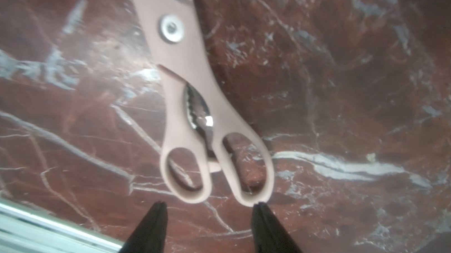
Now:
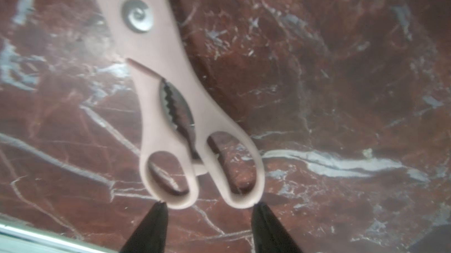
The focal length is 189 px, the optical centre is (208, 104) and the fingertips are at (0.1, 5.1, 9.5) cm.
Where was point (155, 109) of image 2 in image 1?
[178, 109]
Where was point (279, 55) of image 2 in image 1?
[290, 65]
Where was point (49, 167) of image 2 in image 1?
[77, 160]
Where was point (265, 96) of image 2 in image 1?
[277, 101]
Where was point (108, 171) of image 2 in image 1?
[130, 165]
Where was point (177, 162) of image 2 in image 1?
[194, 160]
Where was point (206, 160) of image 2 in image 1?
[221, 158]
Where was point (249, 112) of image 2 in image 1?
[261, 115]
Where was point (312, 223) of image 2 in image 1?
[318, 224]
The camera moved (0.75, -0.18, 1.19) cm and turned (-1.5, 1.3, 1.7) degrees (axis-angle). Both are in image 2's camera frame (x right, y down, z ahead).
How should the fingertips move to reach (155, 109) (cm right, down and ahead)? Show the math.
Same point in image 1: (178, 109)
Lens distortion: small
With the camera's turn undone = (178, 109) rotated by (1.5, -1.3, -1.7) degrees = (174, 105)
Disparity in x = 174 - 155 = 19 px
Pixels from centre = 174 - 208 = -34 px
Depth = (focal length · move right - pixels from centre · move ahead) / disparity = (189 · 0.75 - (-34) · 1.19) / 19 = (141.75 - (-40.46)) / 19 = 182.21 / 19 = 9.6 cm
Right of the camera = (x - centre x) · depth / focal length = (155 - 208) · 9.6 / 189 = -2.7 cm
Down from the camera = (y - centre y) · depth / focal length = (109 - 104) · 9.6 / 189 = 0.3 cm
From the fingertips = (right, down, depth) - fingertips = (-2.7, 0.3, 9.6) - (0.1, 5.1, 9.5) = (-2.8, -4.8, 0.1) cm
Between the fingers? no
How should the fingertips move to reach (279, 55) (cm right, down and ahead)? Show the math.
Same point in image 1: (290, 65)
Lens distortion: small
With the camera's turn undone = (290, 65) rotated by (1.5, -1.3, -1.7) degrees = (284, 58)
Disparity in x = 284 - 279 = 5 px, too small to triangulate
Depth ≈ 8.8 cm
Right of the camera = (x - centre x) · depth / focal length = (279 - 208) · 8.8 / 189 = 3.3 cm
Down from the camera = (y - centre y) · depth / focal length = (55 - 104) · 8.8 / 189 = -2.3 cm
From the fingertips = (right, down, depth) - fingertips = (3.3, -2.3, 8.8) - (0.1, 5.1, 9.5) = (3.2, -7.4, -0.7) cm
Between the fingers? no
